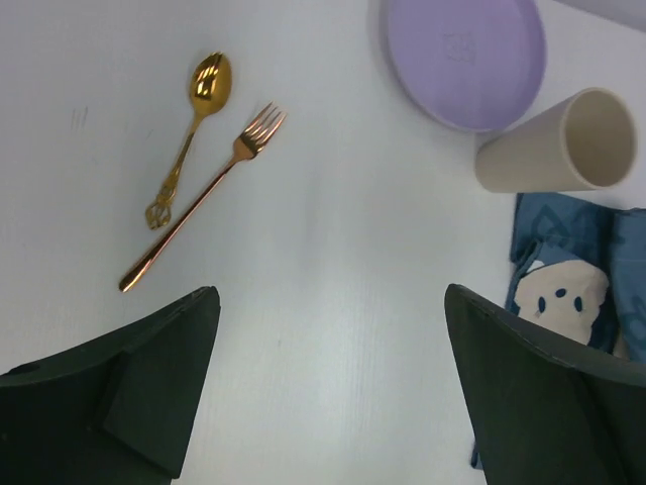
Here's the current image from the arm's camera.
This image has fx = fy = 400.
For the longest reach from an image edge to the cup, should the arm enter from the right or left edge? left
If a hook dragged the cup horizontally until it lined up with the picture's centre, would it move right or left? left
